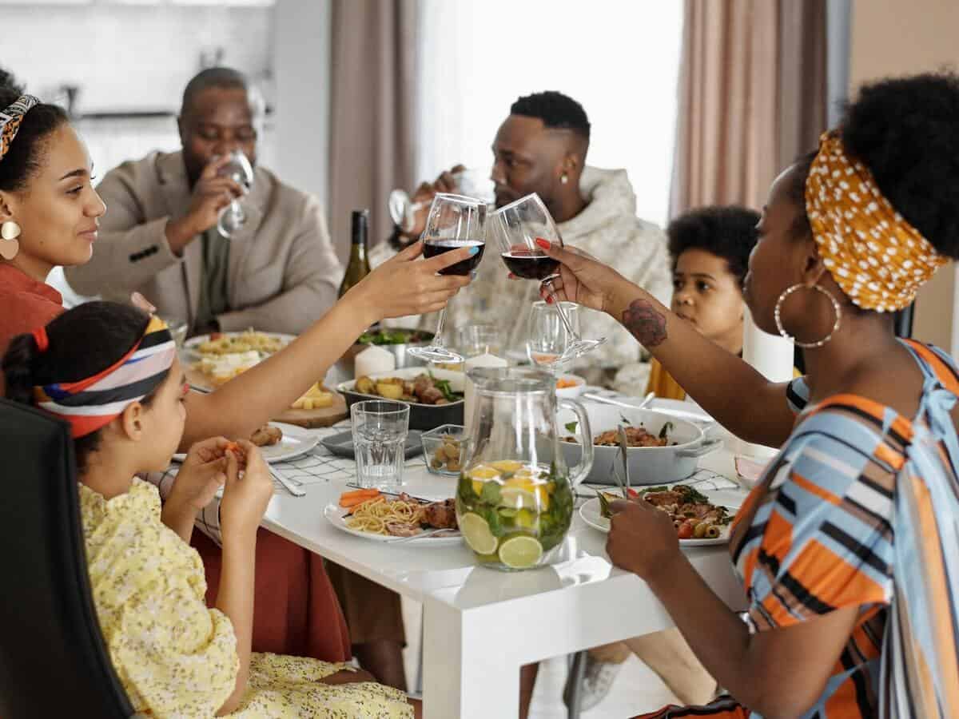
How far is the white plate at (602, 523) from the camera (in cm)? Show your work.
Opposite edges: (579, 507), (729, 531)
Actual span ≈ 20.2 cm
Apparent span = √((729 − 579)² + (531 − 507)²) = 152 px
Focal length ≈ 1150 px
Distance = focal length × actual span / apparent span = 1150 × 20.2 / 152 = 152.8 cm
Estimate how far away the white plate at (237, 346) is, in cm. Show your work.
Opposite edges: (185, 341), (285, 345)
Actual span ≈ 25.2 cm
Apparent span = √((285 − 185)² + (345 − 341)²) = 100 px
Distance = focal length × actual span / apparent span = 1150 × 25.2 / 100 = 289.8 cm
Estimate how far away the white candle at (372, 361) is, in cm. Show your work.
Opposite edges: (354, 361), (395, 361)
Actual span ≈ 8.5 cm
Apparent span = 395 − 354 = 41 px
Distance = focal length × actual span / apparent span = 1150 × 8.5 / 41 = 238.4 cm
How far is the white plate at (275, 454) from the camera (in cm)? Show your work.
Opposite edges: (174, 458), (319, 438)
Actual span ≈ 24.1 cm
Apparent span = √((319 − 174)² + (458 − 438)²) = 146 px
Distance = focal length × actual span / apparent span = 1150 × 24.1 / 146 = 189.8 cm
